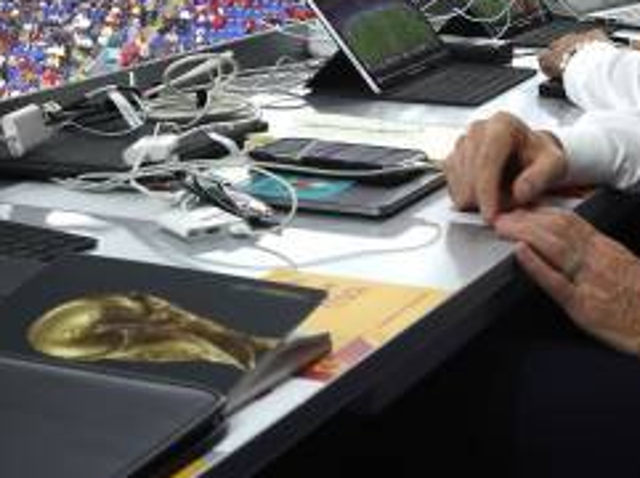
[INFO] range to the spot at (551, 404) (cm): 146
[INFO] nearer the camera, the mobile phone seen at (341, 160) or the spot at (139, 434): spot at (139, 434)
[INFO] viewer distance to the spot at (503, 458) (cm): 145
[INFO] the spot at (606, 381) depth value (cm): 145
